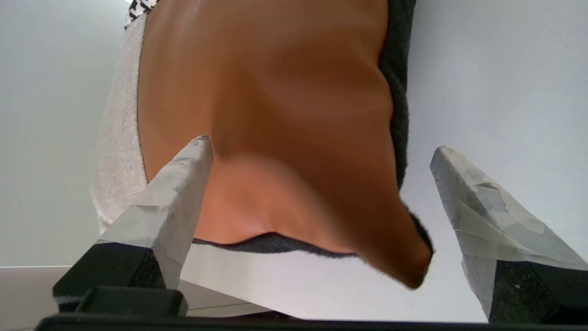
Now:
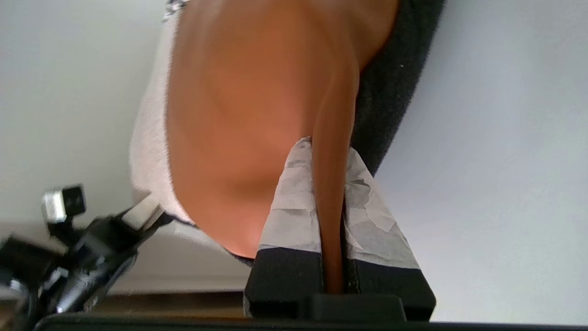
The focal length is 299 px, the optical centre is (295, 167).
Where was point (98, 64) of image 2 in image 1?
[43, 71]
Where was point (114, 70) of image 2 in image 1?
[64, 78]
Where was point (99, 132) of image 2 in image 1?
[46, 148]
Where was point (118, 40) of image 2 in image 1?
[67, 44]
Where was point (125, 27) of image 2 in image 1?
[75, 30]
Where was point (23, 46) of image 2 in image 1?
out of view
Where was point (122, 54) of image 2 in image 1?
[73, 60]
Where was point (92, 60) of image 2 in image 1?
[35, 66]
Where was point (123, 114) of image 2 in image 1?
[75, 126]
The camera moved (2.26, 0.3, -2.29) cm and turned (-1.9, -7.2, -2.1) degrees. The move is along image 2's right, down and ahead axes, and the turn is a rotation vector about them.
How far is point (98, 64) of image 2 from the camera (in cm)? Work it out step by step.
In image 1: (43, 71)
Lens distortion: small
Corrected for the turn = (43, 71) rotated by (1.9, 7.2, 2.1) degrees = (103, 61)
Parallax in x = 103 − 98 = 5 px, too small to triangulate
Depth ≈ 50.1 cm
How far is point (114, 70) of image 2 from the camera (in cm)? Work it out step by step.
In image 1: (64, 78)
Lens distortion: small
Corrected for the turn = (64, 78) rotated by (1.9, 7.2, 2.1) degrees = (120, 68)
Parallax in x = 120 − 114 = 6 px, too small to triangulate
Depth ≈ 51.5 cm
